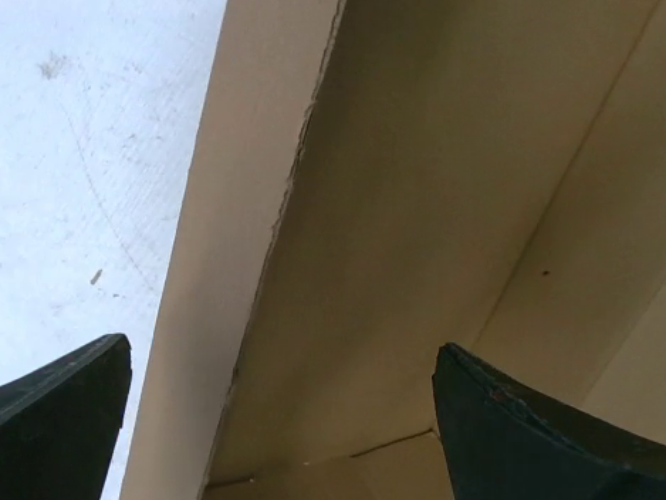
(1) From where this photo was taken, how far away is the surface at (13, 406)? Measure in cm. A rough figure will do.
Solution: The camera is 9cm from the surface at (13, 406).
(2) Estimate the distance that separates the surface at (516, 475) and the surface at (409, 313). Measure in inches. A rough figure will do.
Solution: That's roughly 6in.
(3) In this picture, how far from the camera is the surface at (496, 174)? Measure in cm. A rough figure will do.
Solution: Around 23cm.
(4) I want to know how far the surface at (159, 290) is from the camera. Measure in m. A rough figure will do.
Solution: 0.34m.
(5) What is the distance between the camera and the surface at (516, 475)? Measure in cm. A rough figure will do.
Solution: About 9cm.
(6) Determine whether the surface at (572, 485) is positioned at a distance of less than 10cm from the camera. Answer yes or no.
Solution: Yes.
